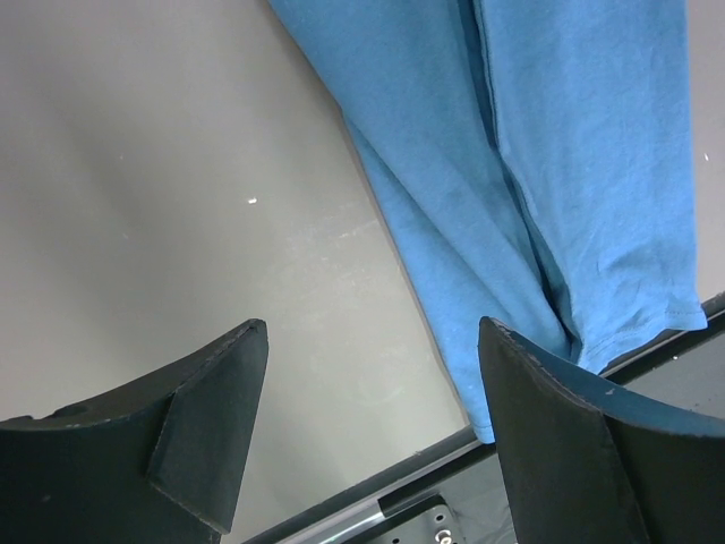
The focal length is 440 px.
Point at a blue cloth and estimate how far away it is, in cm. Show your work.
Pixel: (519, 127)
Edges: (385, 218), (686, 74)
Size in pixels = √((686 − 385)² + (218 − 74)²) = 334 px
Real size ≈ 20.6 cm
Depth = focal length × real size / size in pixels = 440 × 20.6 / 334 = 27.1 cm
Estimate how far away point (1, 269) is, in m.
0.223
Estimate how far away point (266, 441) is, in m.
0.303
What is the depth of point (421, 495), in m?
0.354
